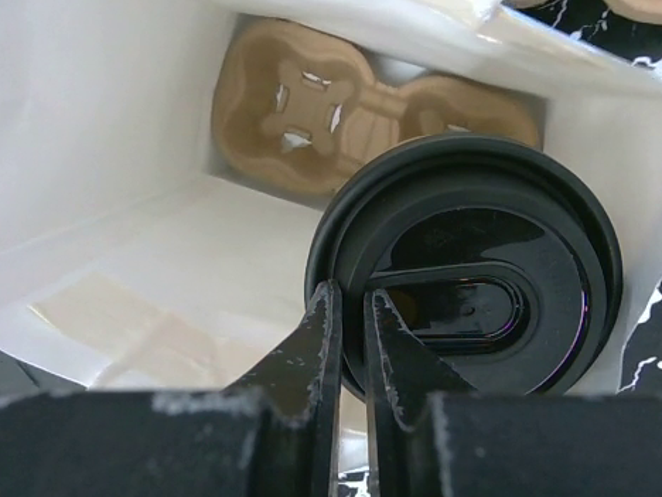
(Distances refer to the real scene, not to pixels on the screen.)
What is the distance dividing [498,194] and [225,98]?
276 millimetres

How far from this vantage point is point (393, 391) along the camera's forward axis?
7.9 cm

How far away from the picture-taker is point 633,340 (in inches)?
15.82

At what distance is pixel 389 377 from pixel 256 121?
0.327 meters

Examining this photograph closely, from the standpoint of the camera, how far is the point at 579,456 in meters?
0.032

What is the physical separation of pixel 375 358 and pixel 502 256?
60mm

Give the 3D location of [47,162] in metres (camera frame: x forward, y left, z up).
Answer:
(0.229, 0.115, 0.035)

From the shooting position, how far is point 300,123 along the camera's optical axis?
387 mm

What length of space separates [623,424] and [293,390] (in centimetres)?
5.3

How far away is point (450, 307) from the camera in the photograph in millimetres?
148

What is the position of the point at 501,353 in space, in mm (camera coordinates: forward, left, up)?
(148, -46, -28)

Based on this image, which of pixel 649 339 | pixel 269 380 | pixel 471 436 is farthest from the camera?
pixel 649 339

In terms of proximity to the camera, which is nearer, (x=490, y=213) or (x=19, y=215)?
(x=490, y=213)

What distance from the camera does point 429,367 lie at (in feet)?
0.289

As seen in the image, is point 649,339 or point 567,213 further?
point 649,339

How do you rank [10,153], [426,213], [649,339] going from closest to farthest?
[426,213] → [10,153] → [649,339]

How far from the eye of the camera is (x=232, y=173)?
15.60 inches

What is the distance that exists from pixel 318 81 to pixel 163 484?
0.365 m

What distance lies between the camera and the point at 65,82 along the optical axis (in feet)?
0.728

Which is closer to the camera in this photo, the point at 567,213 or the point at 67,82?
the point at 567,213

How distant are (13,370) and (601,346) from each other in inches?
20.31

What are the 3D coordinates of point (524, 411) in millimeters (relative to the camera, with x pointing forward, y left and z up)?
(33, -12, -10)

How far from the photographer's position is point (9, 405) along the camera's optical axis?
0.118 feet
